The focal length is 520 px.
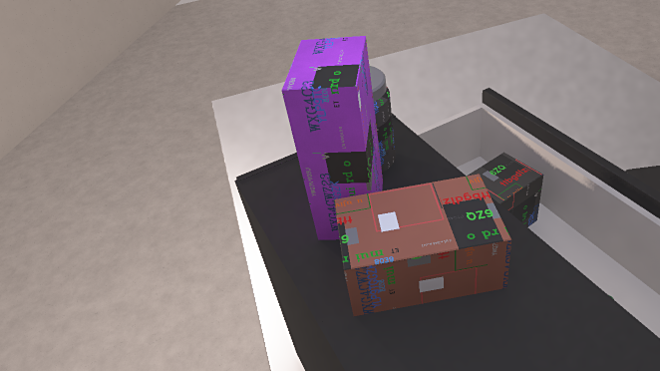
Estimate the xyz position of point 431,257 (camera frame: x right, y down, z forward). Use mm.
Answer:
(80, 57, 403)

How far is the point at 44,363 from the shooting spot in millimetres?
1954

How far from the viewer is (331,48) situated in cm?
44.8

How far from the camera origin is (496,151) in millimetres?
710

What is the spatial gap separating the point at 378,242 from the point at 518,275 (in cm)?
13.3

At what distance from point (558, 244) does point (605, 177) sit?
0.103m

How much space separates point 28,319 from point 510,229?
2.171 meters

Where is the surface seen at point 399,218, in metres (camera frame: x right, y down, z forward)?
(0.059, 0.028, 0.434)

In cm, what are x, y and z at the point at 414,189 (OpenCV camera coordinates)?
(7.5, 0.4, 45.8)

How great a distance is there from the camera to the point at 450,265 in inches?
16.20

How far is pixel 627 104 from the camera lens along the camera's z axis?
1206 millimetres

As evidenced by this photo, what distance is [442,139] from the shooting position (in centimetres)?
70.0

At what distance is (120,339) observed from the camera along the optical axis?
1978 millimetres

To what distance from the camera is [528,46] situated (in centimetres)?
148.7

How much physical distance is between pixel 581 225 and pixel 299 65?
15.79 inches

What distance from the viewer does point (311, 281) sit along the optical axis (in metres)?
0.479
